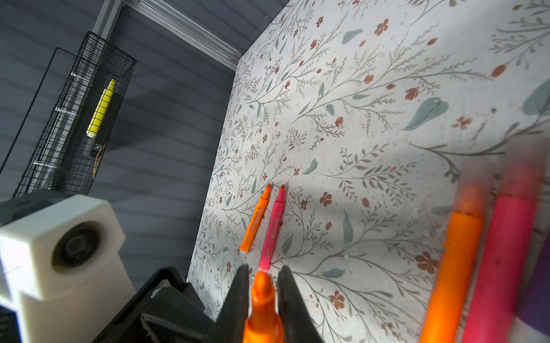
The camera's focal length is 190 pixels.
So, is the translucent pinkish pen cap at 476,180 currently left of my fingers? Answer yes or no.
No

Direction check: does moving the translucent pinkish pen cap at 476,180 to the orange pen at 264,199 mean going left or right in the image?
Left

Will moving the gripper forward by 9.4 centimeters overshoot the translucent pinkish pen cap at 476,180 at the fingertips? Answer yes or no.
Yes

